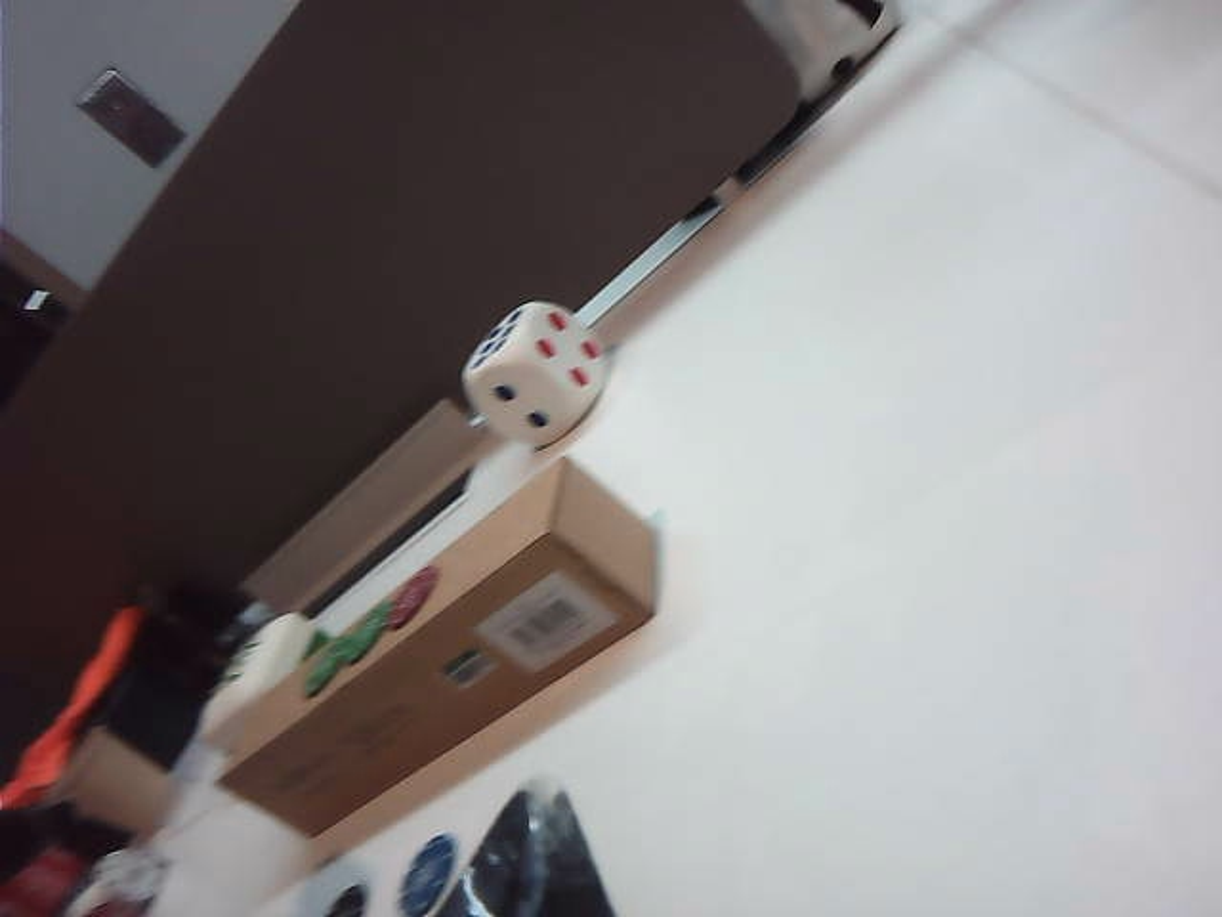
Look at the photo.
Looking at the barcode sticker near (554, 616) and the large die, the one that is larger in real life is the large die.
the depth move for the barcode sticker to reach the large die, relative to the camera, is farther
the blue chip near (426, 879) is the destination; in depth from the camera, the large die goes closer
